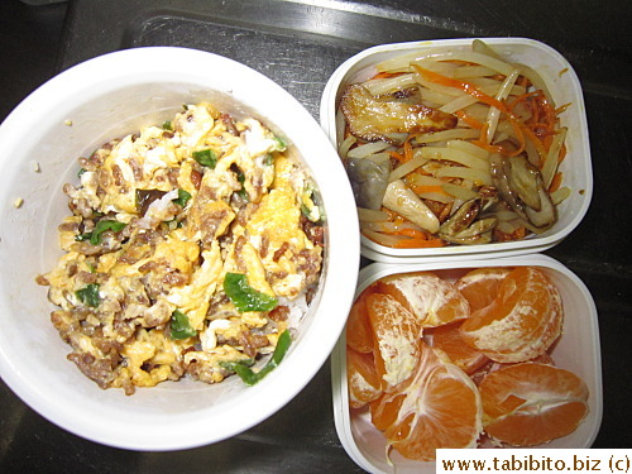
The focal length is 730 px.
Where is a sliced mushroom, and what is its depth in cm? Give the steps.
Position in the image: (389, 116)
Edge pixels: (340, 108), (455, 125)
Apparent size = √((455 - 340)² + (125 - 108)²) = 116 px
True size ≈ 5.2 cm
Distance from the camera = focal length · true size / apparent size = 730 · 5.2 / 116 = 32.7 cm
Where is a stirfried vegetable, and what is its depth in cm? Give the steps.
Position in the image: (453, 148)
Edge pixels: (341, 140), (561, 158)
Apparent size = √((561 - 341)² + (158 - 140)²) = 221 px
True size ≈ 9.9 cm
Distance from the camera = focal length · true size / apparent size = 730 · 9.9 / 221 = 32.7 cm
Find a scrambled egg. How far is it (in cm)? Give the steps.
Position in the image: (182, 250)
Edge pixels: (79, 367), (278, 139)
Apparent size = √((278 - 79)² + (367 - 139)²) = 303 px
True size ≈ 10.1 cm
Distance from the camera = focal length · true size / apparent size = 730 · 10.1 / 303 = 24.3 cm
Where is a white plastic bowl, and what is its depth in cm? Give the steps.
Position in the image: (568, 167)
Edge pixels: (330, 79), (590, 180)
Apparent size = √((590 - 330)² + (180 - 79)²) = 279 px
True size ≈ 12.6 cm
Distance from the camera = focal length · true size / apparent size = 730 · 12.6 / 279 = 33.0 cm
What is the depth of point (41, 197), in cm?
24.3
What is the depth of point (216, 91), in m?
0.239
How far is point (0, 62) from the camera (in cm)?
32.9
